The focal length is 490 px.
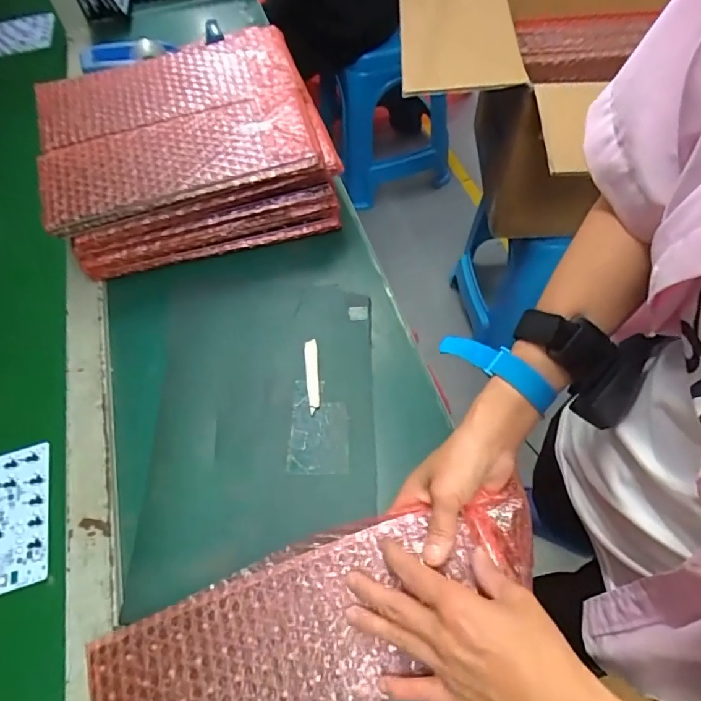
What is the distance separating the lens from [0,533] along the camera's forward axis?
41.7 centimetres

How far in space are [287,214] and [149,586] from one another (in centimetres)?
39.0

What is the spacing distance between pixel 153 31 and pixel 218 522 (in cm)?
93.1

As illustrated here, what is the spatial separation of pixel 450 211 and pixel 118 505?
1741 mm

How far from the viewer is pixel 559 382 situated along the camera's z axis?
34.8 centimetres

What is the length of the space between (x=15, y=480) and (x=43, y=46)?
2.709 feet

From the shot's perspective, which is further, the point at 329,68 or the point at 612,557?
the point at 329,68

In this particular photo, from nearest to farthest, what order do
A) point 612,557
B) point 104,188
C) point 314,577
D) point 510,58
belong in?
point 314,577
point 612,557
point 104,188
point 510,58

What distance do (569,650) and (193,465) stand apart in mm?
324

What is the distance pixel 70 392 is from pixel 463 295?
3.497 ft

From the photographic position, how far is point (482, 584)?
12.32 inches

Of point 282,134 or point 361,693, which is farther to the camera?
point 282,134

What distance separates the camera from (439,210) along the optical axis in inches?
74.15

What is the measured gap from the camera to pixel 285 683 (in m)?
0.321

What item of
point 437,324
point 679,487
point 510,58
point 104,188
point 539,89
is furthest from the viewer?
point 437,324

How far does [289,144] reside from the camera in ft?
1.631

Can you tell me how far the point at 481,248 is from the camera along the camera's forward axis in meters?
1.466

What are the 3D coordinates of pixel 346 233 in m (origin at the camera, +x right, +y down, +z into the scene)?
(-0.005, -0.138, 0.574)

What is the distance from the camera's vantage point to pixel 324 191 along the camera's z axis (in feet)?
1.780

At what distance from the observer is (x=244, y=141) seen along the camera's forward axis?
1.667ft

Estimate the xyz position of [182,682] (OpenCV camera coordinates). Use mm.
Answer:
(-113, 224, 329)

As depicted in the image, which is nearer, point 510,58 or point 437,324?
point 510,58

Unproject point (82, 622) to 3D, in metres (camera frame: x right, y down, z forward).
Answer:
(-0.203, 0.206, 0.370)
